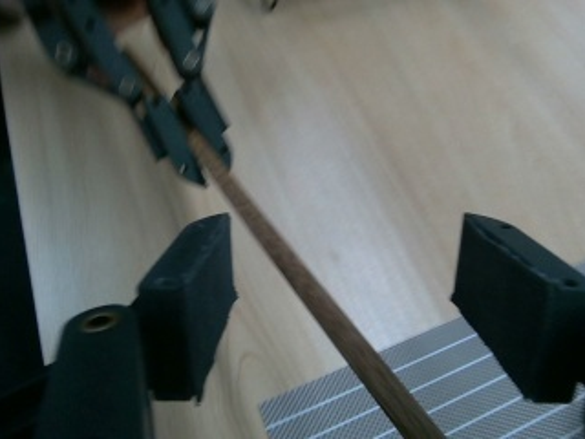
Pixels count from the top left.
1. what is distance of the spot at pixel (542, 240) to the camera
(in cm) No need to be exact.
Roughly 25 cm.
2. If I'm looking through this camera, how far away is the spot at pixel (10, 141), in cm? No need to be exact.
About 28 cm from the camera.
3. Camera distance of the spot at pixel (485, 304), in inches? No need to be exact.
3 in, roughly.
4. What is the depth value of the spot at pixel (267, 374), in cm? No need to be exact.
Around 21 cm.
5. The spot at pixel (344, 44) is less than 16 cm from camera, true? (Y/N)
N
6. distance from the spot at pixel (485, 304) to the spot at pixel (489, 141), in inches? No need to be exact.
Best guess: 9 in.
